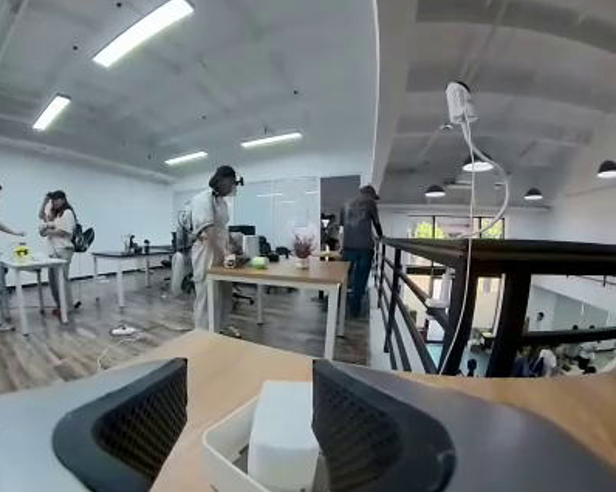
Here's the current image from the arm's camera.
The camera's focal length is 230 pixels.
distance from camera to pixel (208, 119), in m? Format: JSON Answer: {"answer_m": 4.485}
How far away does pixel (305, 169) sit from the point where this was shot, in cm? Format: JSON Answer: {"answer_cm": 517.6}
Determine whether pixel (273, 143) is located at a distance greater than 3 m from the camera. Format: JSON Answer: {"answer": true}
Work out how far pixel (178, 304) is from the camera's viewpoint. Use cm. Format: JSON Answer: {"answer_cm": 298.9}
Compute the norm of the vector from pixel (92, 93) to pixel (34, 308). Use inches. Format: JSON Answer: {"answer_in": 150.0}
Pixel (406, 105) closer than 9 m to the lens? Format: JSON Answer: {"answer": true}
